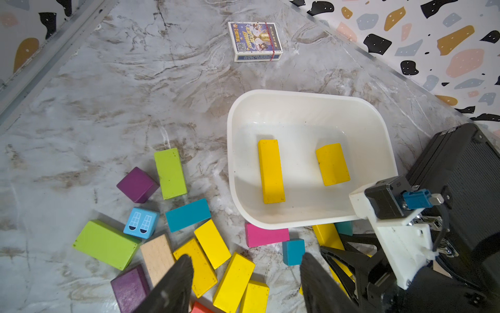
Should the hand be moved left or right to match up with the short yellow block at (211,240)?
left
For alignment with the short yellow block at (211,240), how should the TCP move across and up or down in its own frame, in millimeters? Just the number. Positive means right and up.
[-44, -88]
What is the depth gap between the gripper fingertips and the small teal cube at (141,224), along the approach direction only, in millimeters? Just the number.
90
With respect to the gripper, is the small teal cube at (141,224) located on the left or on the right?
left
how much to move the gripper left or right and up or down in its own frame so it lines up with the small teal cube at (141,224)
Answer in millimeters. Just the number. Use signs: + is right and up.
[-123, -64]
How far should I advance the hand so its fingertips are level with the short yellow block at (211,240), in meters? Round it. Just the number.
0.09
